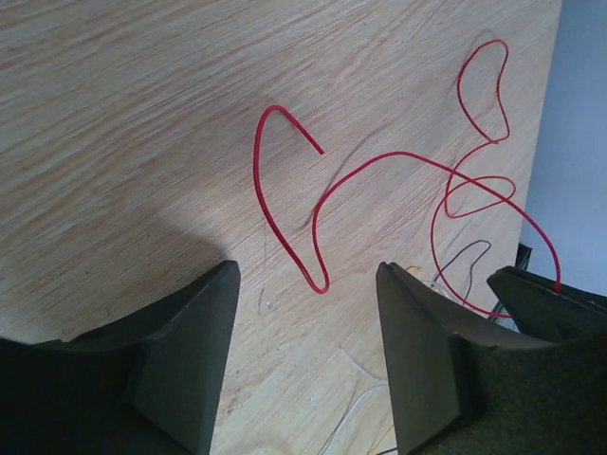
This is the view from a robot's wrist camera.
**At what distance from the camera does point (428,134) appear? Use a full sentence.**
Point (428,134) sits 24.0 centimetres from the camera.

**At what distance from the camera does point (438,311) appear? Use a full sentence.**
Point (438,311) sits 9.1 centimetres from the camera.

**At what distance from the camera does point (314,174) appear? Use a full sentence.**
Point (314,174) sits 17.3 centimetres from the camera.

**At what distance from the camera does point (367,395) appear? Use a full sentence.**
Point (367,395) sits 30.9 centimetres from the camera.

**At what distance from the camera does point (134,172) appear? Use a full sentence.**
Point (134,172) sits 11.3 centimetres from the camera.

